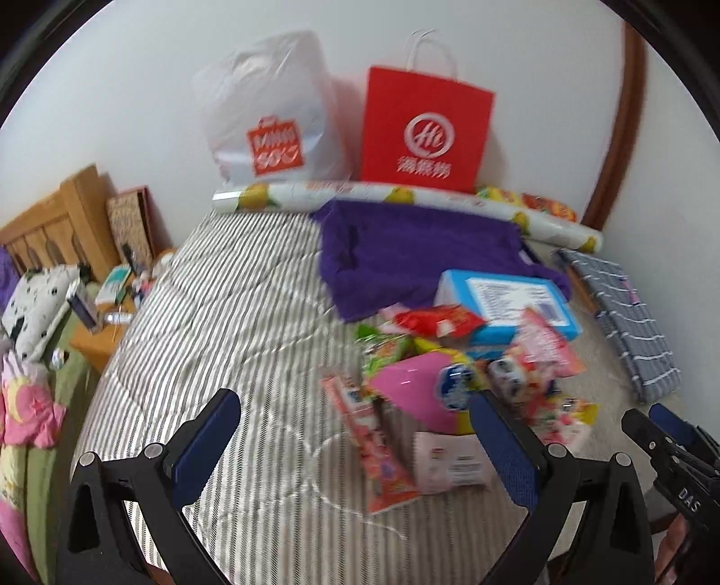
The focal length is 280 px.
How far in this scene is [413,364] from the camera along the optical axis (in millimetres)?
182

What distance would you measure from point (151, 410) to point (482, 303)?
1.074 feet

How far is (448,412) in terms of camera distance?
17.6 centimetres

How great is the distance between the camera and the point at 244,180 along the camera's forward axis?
16.62 inches

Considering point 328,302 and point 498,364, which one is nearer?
point 498,364

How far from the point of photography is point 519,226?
1.439ft

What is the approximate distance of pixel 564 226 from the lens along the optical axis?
46.1 centimetres

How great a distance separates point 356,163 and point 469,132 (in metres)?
0.231

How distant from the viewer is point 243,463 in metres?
0.180

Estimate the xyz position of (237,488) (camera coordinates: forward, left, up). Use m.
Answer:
(0.166, 0.089, -0.133)

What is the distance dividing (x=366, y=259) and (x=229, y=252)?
0.657ft

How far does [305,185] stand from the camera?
42.1 centimetres

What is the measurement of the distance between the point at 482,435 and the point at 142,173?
842 millimetres

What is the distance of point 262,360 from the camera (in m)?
0.249

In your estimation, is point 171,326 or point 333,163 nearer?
point 171,326

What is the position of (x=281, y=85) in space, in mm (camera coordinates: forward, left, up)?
(301, 111, 341)

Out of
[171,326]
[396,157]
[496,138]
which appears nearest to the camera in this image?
[171,326]
